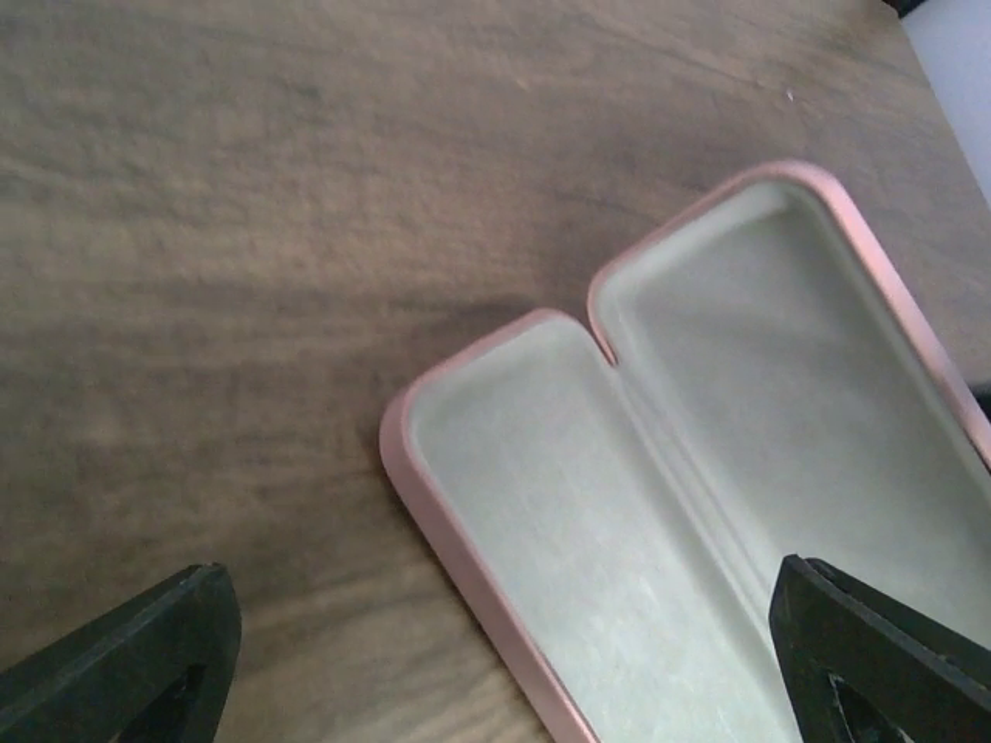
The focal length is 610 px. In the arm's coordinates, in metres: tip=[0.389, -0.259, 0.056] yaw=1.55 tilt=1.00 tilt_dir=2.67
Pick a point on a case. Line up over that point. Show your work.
Case: pixel (610, 486)
Where the gripper would land: (387, 611)
Error right in the picture: about 0.057 m
Error up in the picture: about 0.032 m
Picture right, in the arm's axes = (cos(yaw), sin(yaw)) = (cos(1.55), sin(1.55)) = (0.021, 1.000)
Picture up, in the arm's axes = (-sin(yaw), cos(yaw)) = (-1.000, 0.021)
Move = error right * picture right + error up * picture up = 0.057 * (0.021, 1.000) + 0.032 * (-1.000, 0.021) = (-0.031, 0.058) m
Goal = tip + move = (0.389, -0.259) + (-0.031, 0.058) = (0.358, -0.201) m
Length of the move = sqrt((-0.031)^2 + 0.058^2) = 0.066 m
Lined up already (within 0.02 m)? 0.066 >= 0.02, so no
